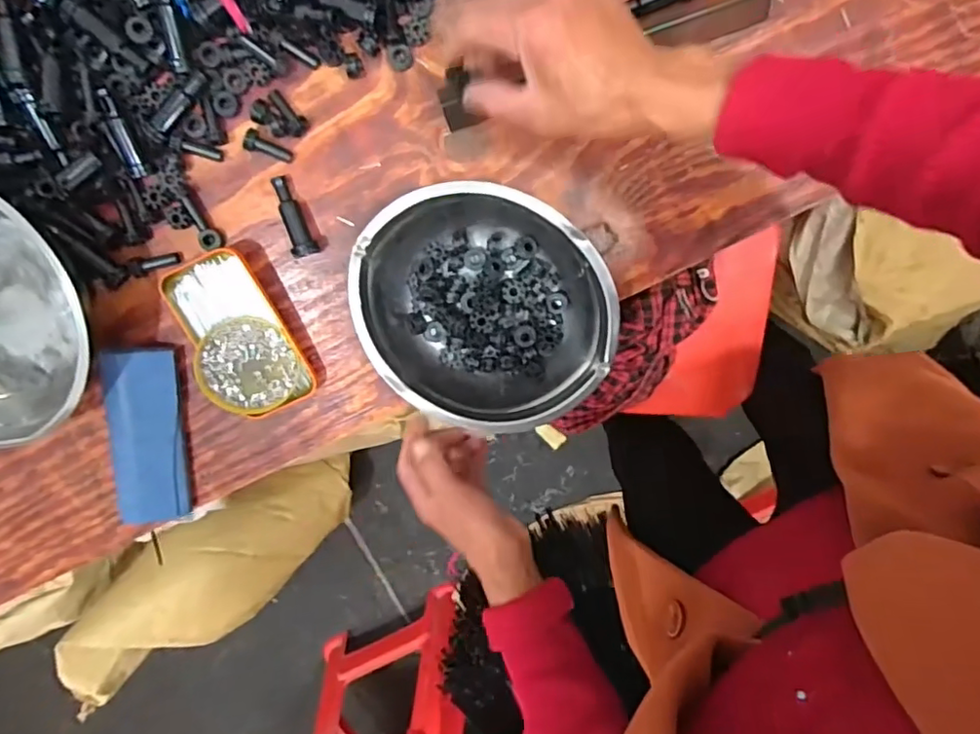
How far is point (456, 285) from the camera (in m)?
0.46
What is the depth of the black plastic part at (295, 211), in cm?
49.3
